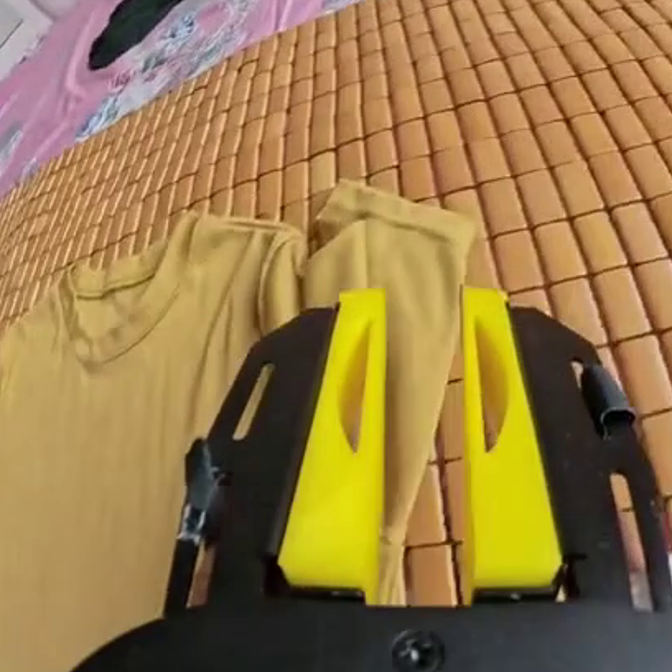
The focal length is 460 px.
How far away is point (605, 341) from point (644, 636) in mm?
210

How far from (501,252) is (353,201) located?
4.79 inches

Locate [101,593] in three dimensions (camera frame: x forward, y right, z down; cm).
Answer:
(31.6, -19.0, 20.3)

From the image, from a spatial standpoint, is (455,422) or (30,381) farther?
(30,381)

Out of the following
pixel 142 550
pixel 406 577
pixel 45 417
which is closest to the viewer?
pixel 406 577

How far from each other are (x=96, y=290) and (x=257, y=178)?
0.690 ft

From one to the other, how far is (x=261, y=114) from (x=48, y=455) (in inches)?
15.47

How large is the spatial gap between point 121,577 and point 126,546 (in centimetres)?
2.5

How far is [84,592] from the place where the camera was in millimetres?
324

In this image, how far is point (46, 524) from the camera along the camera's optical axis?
370 millimetres

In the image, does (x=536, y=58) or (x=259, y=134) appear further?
(x=259, y=134)

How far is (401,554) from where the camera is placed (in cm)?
22.8

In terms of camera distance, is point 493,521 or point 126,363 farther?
point 126,363

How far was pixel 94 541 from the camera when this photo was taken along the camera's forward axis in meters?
0.34

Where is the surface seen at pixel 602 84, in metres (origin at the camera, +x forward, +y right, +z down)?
(0.275, 0.196, -0.189)

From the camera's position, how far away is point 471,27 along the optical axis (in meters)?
0.36

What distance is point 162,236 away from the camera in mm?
432

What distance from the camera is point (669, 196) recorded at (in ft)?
0.74

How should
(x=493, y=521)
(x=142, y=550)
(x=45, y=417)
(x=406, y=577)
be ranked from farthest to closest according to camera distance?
(x=45, y=417)
(x=142, y=550)
(x=406, y=577)
(x=493, y=521)

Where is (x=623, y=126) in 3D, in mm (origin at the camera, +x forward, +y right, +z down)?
(256, 196, -145)

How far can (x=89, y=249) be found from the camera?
495 mm

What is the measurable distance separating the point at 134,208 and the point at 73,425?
0.773ft

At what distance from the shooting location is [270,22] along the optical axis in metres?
0.53
